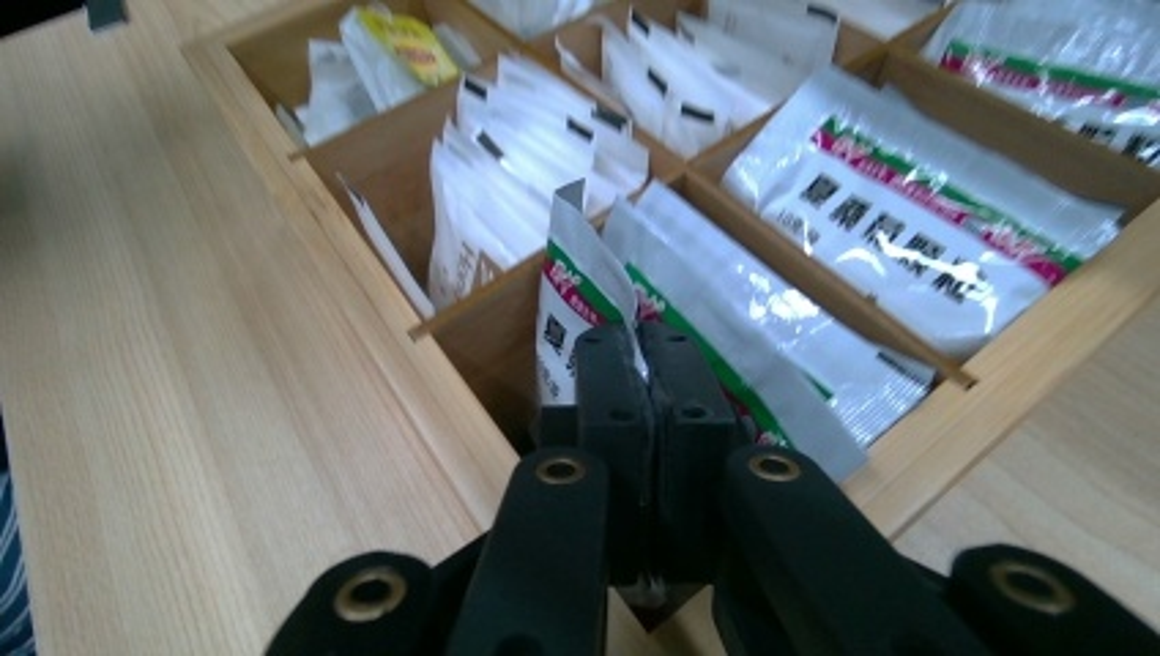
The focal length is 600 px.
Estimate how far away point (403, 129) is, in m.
0.161
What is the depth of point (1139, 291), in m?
0.106
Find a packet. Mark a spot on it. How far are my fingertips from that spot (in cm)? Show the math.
Where the fingertips would meet: pixel (626, 362), depth ≈ 11.2 cm
Packet: pixel (945, 230), depth ≈ 11.8 cm
Forward = object depth − fingertip depth = 11.8 − 11.2 = 0.6 cm
Right of the fingertips ≈ 6.4 cm
Down from the fingertips ≈ -2.6 cm
Distance = √(forward² + right² + down²) = √(0.6² + 6.4² + (-2.6)²) = 6.9 cm
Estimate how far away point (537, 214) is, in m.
0.134
